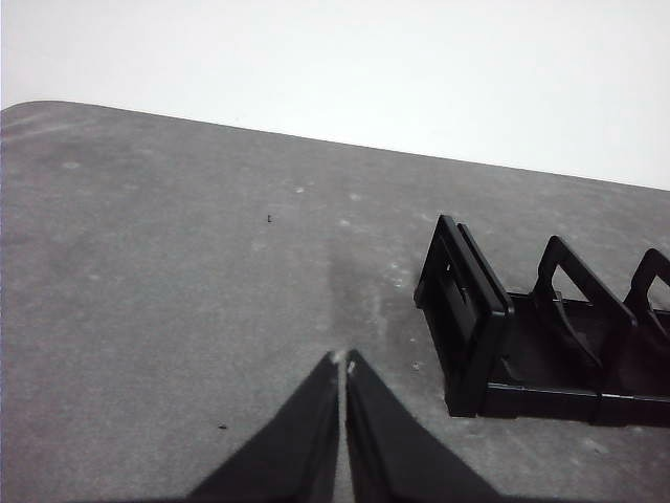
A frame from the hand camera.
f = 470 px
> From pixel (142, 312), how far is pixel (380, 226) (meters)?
0.25 meters.
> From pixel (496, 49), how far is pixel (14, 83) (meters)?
0.67 meters.
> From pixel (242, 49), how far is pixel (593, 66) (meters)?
0.49 meters.
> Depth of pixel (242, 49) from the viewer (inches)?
26 inches.
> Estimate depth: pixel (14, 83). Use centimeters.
67 centimeters.
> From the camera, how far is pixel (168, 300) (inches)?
13 inches.
